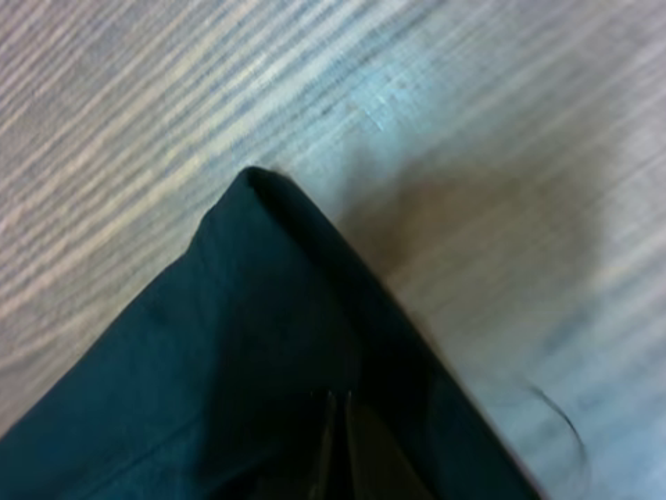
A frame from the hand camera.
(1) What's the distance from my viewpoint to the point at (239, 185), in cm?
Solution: 12.8
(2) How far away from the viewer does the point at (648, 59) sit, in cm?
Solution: 10.5
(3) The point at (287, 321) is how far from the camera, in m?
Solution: 0.132
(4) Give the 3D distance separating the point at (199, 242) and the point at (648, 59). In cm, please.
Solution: 12.6
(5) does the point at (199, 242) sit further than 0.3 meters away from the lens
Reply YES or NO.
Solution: NO
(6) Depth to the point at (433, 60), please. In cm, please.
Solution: 11.4
